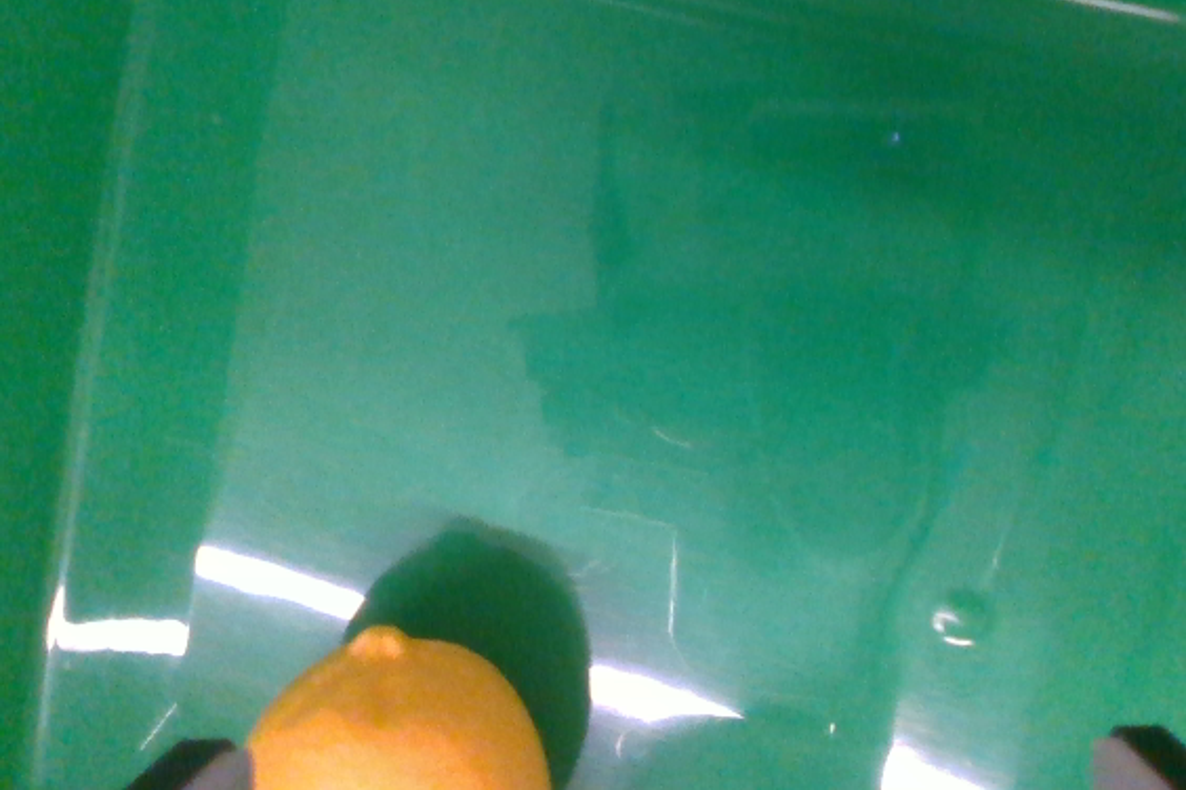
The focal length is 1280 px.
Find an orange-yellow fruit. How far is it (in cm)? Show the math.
Location: (400, 711)
Edges: (270, 708), (524, 708)
Span in the image = 524 - 270 = 254 px
Physical span ≈ 4.2 cm
Depth = focal length * physical span / span in the image = 1280 * 4.2 / 254 = 21.2 cm
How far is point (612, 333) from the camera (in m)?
0.24
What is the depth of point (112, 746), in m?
0.26
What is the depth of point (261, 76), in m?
0.24
